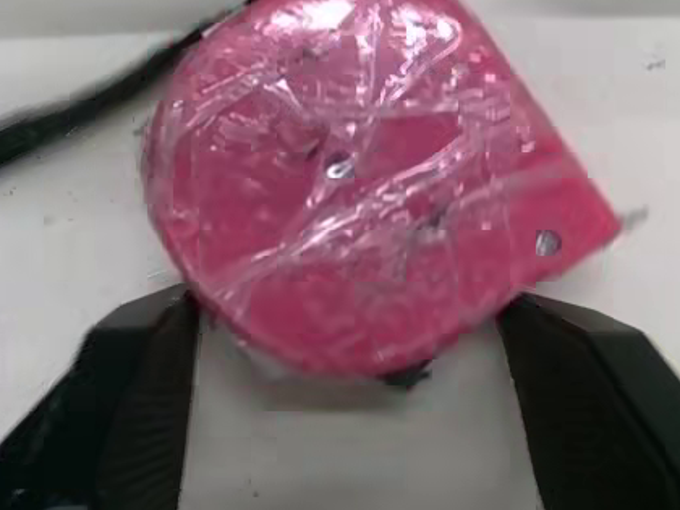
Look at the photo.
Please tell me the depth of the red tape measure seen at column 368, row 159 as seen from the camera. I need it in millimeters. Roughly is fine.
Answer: 86
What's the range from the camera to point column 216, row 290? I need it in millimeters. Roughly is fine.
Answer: 85
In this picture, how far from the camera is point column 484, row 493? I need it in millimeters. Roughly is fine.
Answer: 100
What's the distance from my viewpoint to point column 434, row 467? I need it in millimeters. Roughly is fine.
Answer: 101
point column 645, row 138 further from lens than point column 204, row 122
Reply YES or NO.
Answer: YES.
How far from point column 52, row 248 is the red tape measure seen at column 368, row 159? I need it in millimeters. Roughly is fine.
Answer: 55
